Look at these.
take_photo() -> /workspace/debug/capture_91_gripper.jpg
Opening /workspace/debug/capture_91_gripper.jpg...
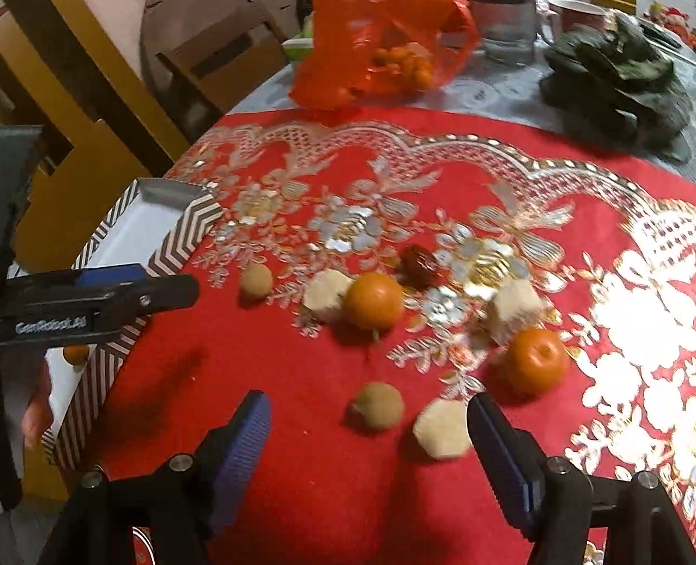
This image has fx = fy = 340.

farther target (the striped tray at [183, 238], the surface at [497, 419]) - The striped tray at [183, 238]
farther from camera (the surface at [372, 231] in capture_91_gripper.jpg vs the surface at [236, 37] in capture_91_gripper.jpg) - The surface at [236, 37] in capture_91_gripper.jpg
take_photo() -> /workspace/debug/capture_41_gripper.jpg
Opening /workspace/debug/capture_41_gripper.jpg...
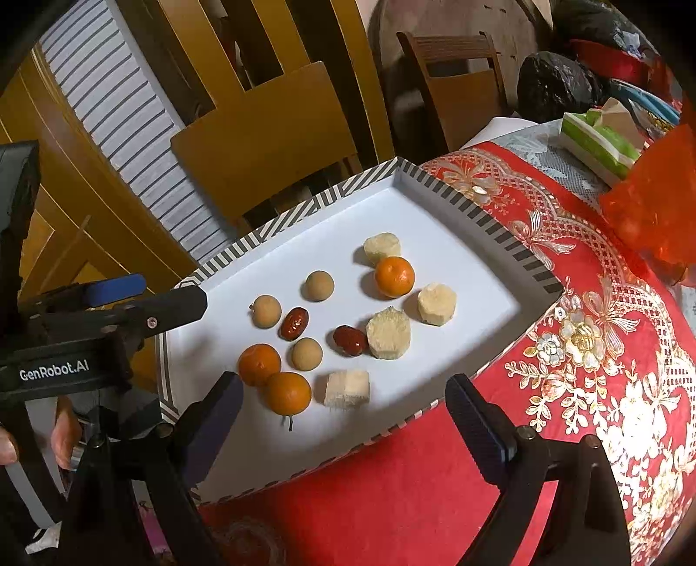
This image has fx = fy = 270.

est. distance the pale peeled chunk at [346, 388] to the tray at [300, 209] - 19 cm
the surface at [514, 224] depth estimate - 23 cm
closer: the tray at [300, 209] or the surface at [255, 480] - The surface at [255, 480]
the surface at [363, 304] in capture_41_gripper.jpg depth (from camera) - 22 cm
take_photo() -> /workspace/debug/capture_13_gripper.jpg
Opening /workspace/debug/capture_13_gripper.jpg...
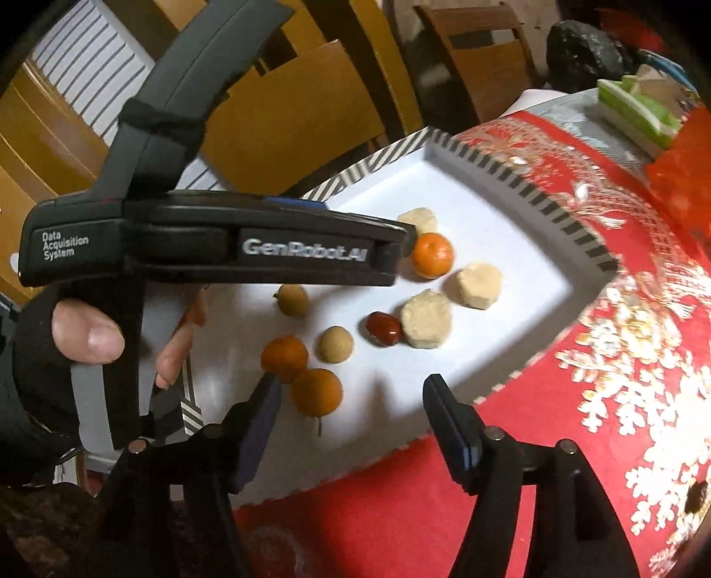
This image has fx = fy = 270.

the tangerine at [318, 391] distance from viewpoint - 15 cm
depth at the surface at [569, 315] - 13 cm
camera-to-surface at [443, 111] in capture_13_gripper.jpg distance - 62 cm
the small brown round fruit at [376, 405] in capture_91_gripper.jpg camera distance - 15 cm
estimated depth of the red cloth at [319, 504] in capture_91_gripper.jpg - 15 cm
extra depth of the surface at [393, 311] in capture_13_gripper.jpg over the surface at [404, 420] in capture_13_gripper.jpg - 3 cm
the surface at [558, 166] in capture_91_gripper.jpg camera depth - 22 cm
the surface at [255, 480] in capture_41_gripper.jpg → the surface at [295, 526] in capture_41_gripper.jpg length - 5 cm
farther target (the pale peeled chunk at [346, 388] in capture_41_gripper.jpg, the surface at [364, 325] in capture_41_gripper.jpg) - The surface at [364, 325] in capture_41_gripper.jpg
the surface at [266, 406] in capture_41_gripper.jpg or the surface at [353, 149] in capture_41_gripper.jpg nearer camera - The surface at [266, 406] in capture_41_gripper.jpg
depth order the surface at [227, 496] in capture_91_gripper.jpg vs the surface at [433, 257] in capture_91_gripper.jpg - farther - The surface at [433, 257] in capture_91_gripper.jpg
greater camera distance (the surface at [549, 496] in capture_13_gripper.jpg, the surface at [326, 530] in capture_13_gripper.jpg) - The surface at [326, 530] in capture_13_gripper.jpg
